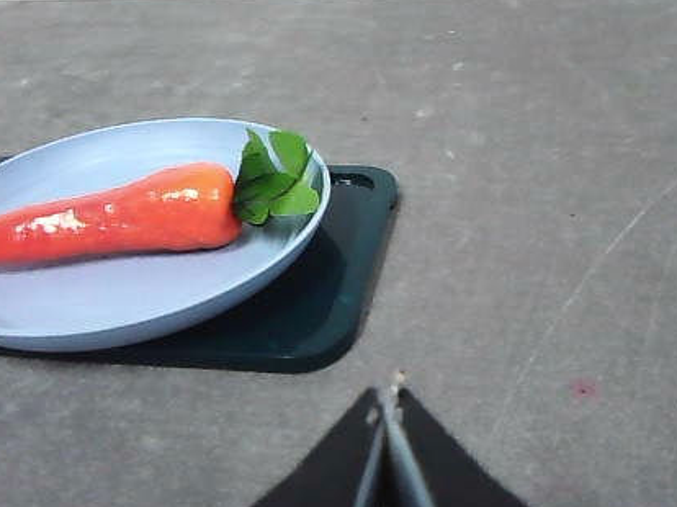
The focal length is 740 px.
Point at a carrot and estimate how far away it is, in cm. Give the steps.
Position in the image: (182, 208)
Endpoints: (9, 264), (306, 165)
Size in pixels = √((306 − 9)² + (264 − 165)²) = 313 px
Real size ≈ 14.6 cm
Distance from the camera = focal length × real size / size in pixels = 740 × 14.6 / 313 = 34.5 cm
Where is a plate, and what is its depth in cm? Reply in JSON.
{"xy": [102, 303], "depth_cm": 33.4}
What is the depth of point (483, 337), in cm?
31.1
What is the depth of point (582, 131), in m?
0.454
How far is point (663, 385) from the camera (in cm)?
28.1
